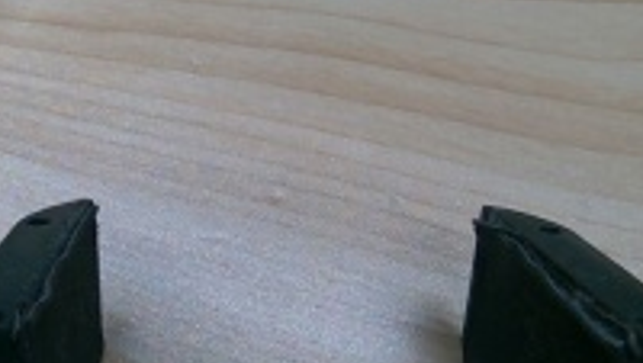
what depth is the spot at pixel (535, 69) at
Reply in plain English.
The depth is 0.145 m.
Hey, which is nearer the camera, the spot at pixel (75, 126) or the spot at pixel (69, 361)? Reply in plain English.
The spot at pixel (69, 361) is closer.
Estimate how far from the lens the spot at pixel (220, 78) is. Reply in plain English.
0.135 m from the camera.
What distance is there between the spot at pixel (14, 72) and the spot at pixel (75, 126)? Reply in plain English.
Approximately 0.019 m.
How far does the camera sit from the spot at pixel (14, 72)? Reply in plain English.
Maybe 0.130 m.
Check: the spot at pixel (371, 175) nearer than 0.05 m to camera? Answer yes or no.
no
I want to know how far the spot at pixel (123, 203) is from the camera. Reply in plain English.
Roughly 0.117 m from the viewpoint.
